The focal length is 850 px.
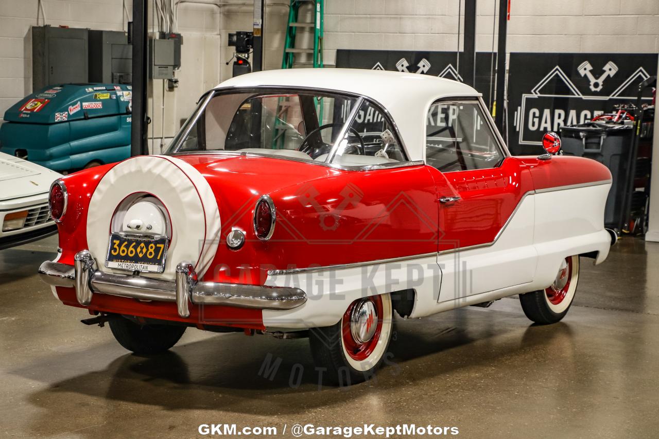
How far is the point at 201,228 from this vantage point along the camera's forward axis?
12.3ft

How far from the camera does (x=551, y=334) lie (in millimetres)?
5422

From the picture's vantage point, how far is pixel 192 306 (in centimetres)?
378

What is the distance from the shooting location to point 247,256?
3734 mm

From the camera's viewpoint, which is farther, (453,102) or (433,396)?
(453,102)

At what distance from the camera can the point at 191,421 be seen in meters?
3.72

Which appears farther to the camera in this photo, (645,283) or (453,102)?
(645,283)

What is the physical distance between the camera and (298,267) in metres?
3.78

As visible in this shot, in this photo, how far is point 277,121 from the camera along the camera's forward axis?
188 inches

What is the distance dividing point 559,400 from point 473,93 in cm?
192

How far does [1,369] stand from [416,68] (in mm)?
9374

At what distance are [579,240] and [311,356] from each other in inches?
78.4

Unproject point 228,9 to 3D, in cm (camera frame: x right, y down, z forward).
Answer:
(-170, -355, 1430)

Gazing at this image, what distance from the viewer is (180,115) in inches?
523

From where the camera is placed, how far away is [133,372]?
443 cm

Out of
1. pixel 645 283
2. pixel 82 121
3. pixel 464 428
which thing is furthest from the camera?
pixel 82 121

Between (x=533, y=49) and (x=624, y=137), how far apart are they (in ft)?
10.3

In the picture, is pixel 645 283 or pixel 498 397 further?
pixel 645 283

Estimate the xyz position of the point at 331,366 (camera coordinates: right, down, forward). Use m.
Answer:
(0.01, 0.71, 4.10)

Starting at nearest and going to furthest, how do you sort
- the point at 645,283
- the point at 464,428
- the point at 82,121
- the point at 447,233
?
the point at 464,428, the point at 447,233, the point at 645,283, the point at 82,121

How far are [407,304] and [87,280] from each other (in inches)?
63.3

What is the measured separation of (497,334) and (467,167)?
121cm

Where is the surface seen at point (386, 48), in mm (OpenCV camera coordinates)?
(878, -2615, 12992)
